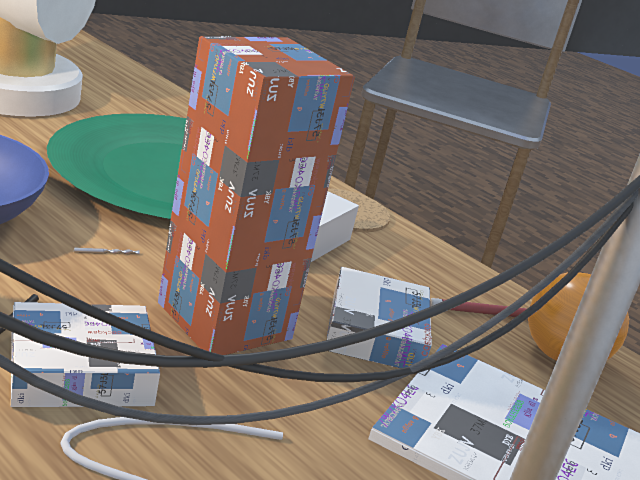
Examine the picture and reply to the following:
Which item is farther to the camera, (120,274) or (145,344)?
(120,274)

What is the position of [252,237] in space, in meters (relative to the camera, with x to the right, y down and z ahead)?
(-0.044, -0.002, 0.599)

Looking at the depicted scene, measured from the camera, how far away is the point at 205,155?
60.2 cm

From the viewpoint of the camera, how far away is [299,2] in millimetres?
4328

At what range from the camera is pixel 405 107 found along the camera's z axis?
7.014 ft

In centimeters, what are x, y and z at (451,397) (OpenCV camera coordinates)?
(9.2, 11.0, 63.7)

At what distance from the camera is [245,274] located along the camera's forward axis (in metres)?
0.612

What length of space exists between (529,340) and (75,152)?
449 millimetres

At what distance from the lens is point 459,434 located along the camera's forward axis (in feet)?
1.972

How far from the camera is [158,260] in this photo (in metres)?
0.737

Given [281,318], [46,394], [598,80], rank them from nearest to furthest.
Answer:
[46,394] → [281,318] → [598,80]

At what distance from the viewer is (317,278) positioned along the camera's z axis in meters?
0.767

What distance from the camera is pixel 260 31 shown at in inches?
166.05

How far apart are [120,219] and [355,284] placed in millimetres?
218

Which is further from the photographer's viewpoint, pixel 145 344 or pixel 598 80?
pixel 598 80

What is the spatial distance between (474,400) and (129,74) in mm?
673

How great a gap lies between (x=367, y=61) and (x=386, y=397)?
11.939 feet
